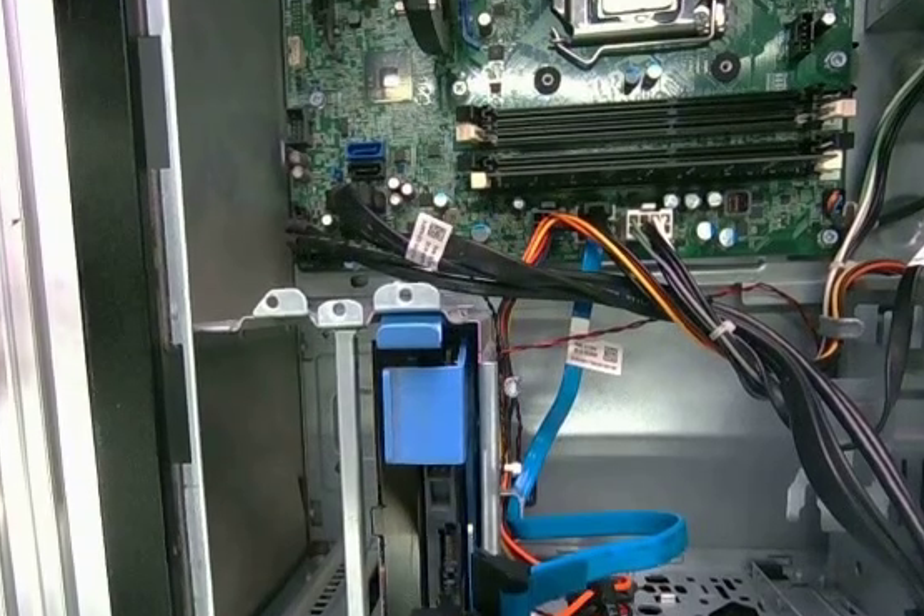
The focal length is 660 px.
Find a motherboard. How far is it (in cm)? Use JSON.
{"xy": [481, 102], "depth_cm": 29.6}
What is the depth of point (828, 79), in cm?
27.4
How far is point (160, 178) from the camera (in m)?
0.167
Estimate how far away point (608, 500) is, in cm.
33.2
